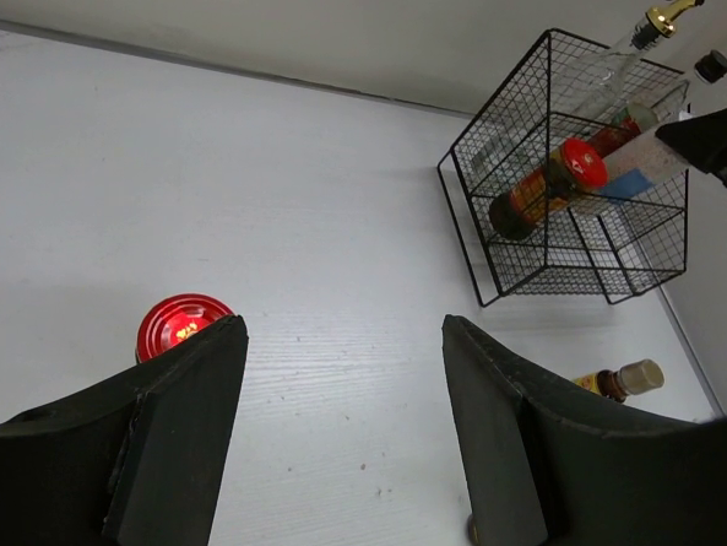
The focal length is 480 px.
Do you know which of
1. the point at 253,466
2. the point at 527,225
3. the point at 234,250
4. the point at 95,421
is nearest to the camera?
the point at 95,421

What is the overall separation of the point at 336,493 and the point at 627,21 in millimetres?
750

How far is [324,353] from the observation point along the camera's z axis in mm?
476

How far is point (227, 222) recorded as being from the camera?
499mm

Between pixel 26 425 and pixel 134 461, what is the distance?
0.018m

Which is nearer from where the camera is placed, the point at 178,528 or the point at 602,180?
the point at 178,528

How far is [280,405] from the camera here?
43.4cm

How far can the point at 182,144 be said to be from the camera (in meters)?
0.520

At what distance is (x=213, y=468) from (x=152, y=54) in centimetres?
58.3

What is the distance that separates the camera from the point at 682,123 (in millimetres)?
481

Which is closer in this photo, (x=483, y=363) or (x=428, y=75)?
(x=483, y=363)

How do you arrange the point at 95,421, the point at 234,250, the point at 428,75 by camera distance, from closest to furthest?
the point at 95,421
the point at 234,250
the point at 428,75

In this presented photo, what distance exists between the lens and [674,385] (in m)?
0.679

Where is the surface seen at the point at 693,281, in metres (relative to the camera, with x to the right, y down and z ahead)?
(0.543, 0.014, 0.783)

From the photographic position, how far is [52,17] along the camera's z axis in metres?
0.519

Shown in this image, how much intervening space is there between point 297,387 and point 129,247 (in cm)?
20.4

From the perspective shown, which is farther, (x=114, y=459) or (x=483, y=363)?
(x=483, y=363)

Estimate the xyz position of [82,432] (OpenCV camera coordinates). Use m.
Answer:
(-0.037, 0.021, 0.063)

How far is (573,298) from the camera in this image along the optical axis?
2.211ft

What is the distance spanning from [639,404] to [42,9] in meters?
0.854

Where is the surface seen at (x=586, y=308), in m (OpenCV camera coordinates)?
(0.315, 0.050, 0.675)

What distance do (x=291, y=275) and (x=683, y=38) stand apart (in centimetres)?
73.7

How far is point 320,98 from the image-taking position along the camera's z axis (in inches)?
25.42
